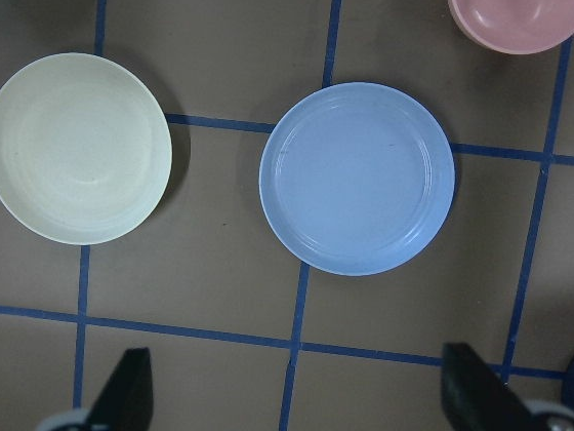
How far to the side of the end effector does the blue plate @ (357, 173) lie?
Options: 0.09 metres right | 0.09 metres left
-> 0.09 metres right
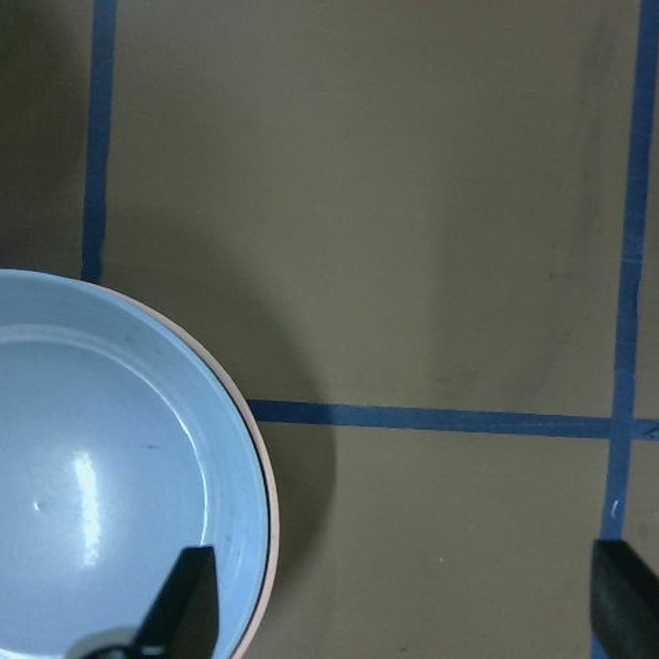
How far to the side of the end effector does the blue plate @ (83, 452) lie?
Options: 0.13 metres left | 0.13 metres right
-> 0.13 metres left
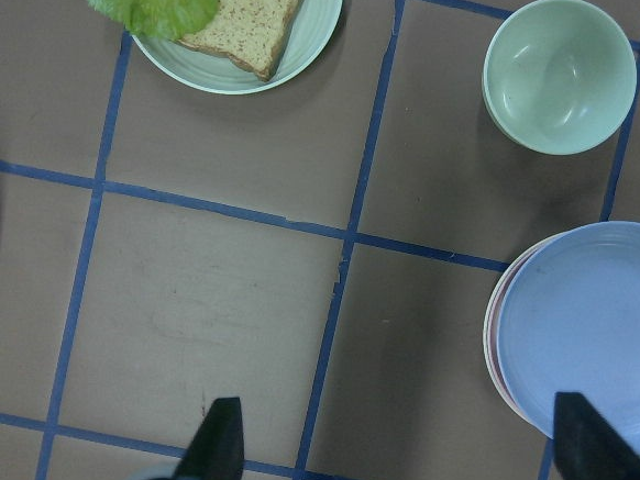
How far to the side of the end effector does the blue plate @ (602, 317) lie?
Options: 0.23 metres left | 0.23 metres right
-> 0.23 metres right
